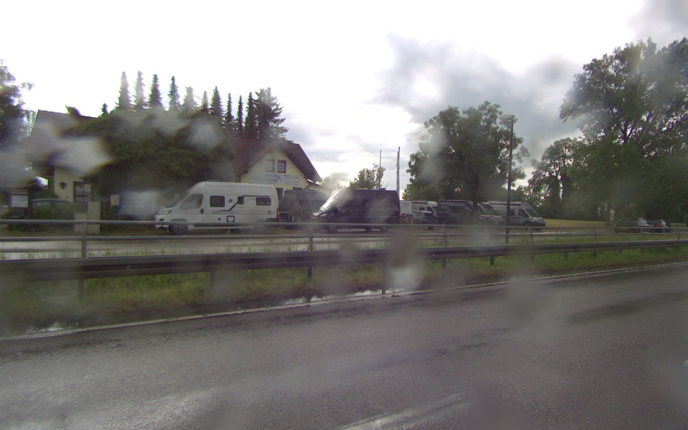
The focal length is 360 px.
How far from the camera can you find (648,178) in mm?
53001

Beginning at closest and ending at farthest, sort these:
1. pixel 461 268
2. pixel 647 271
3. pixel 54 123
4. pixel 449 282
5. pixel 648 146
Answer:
1. pixel 449 282
2. pixel 461 268
3. pixel 647 271
4. pixel 54 123
5. pixel 648 146

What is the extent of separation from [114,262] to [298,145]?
3470cm

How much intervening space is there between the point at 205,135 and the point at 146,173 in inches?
150

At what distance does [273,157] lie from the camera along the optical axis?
110 ft

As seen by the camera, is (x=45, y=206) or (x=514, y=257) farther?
(x=45, y=206)

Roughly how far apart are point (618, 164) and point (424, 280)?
48.5 metres

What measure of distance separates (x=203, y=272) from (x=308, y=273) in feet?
7.42

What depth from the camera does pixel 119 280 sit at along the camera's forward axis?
272 inches

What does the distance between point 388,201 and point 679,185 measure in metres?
54.3

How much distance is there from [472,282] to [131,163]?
17919mm

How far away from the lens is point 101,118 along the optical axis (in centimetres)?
1919

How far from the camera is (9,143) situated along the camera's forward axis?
160ft

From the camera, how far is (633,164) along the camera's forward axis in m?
45.0

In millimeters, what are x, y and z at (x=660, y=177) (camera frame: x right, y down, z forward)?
(45285, -5086, 51438)

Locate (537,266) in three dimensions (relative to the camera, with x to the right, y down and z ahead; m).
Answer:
(5.71, 1.46, 10.67)

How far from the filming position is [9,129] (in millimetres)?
44494

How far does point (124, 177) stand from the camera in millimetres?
20030

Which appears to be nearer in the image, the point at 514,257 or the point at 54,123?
the point at 514,257

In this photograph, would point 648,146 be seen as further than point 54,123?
Yes

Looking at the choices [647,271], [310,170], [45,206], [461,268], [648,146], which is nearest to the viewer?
[461,268]

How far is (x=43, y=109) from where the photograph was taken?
28555mm

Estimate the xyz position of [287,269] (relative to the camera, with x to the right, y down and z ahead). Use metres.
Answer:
(-1.30, 1.22, 8.44)
